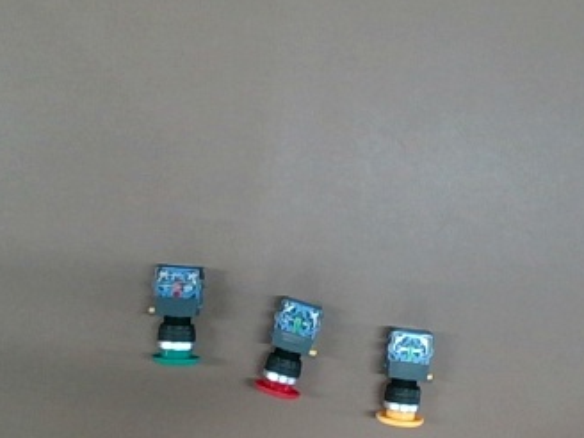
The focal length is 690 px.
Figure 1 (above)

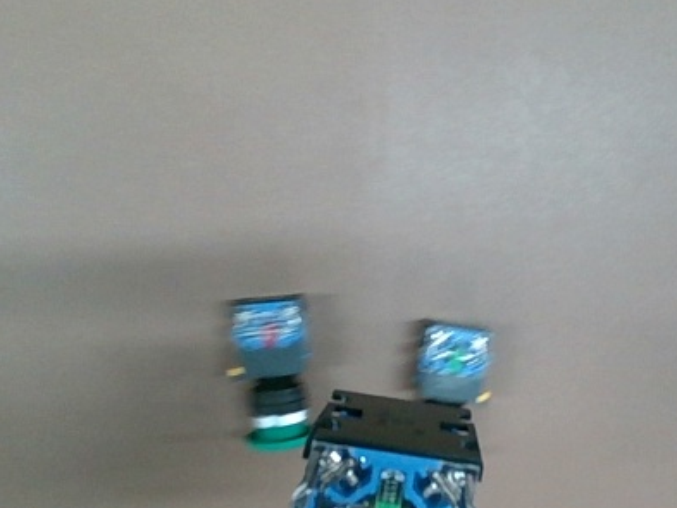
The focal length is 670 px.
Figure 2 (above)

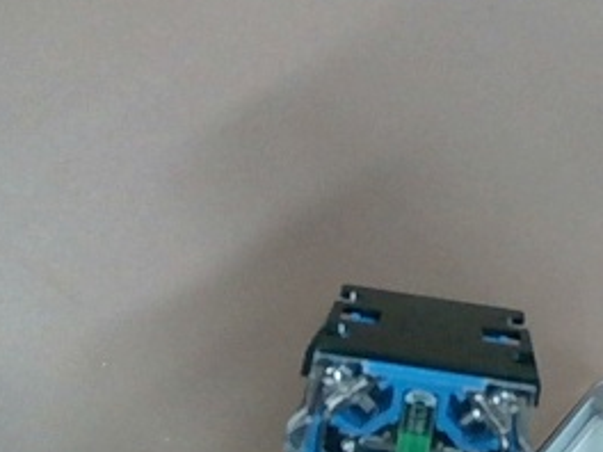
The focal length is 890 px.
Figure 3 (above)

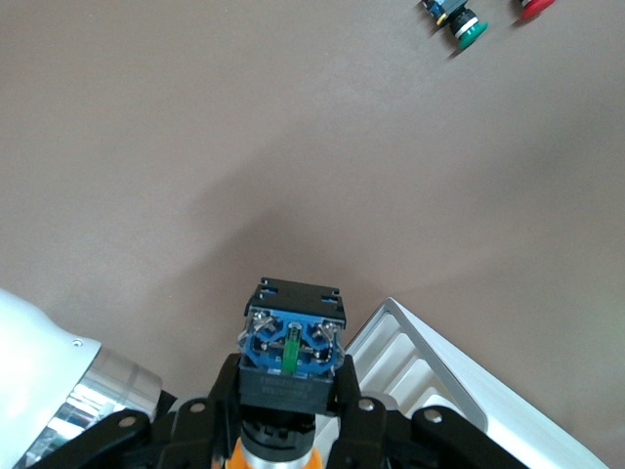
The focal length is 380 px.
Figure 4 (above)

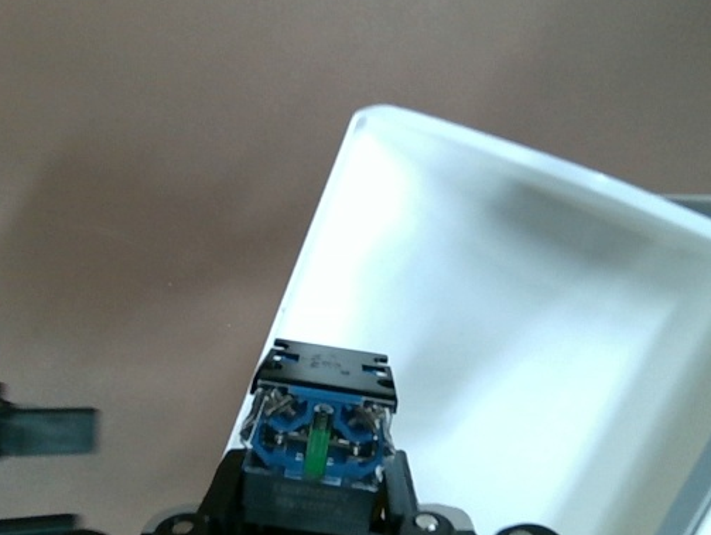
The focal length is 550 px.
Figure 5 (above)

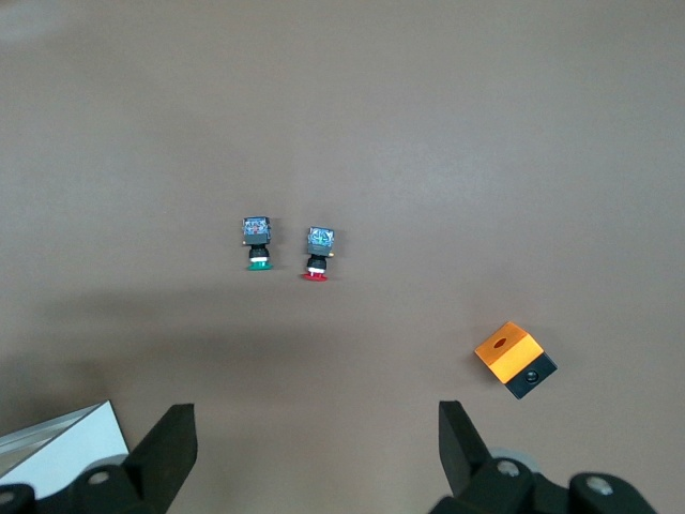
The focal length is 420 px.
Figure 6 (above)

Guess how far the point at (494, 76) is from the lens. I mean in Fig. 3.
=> The depth is 479 millimetres.
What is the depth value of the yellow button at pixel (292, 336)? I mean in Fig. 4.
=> It's 135 millimetres away.
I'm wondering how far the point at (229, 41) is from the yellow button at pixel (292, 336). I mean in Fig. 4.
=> I get 431 millimetres.
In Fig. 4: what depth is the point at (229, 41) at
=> Depth: 455 millimetres.
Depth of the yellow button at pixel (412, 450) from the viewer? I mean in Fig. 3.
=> It's 134 millimetres away.
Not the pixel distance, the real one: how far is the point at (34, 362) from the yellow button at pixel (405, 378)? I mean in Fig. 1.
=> That's roughly 301 millimetres.
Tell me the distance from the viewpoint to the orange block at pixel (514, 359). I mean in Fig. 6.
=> Estimated at 563 millimetres.
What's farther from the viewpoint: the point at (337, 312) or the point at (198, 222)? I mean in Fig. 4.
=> That would be the point at (198, 222).
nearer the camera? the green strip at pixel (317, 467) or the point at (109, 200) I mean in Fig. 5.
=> The green strip at pixel (317, 467) is nearer the lens.
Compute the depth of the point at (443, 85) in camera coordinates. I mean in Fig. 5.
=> The point at (443, 85) sits about 412 millimetres away.
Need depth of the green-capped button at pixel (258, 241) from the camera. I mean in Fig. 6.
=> Roughly 609 millimetres from the viewpoint.
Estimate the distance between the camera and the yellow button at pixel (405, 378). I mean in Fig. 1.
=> Looks like 536 millimetres.
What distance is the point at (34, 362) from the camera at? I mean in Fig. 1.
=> Maybe 570 millimetres.
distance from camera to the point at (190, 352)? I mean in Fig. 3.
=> 533 millimetres from the camera.
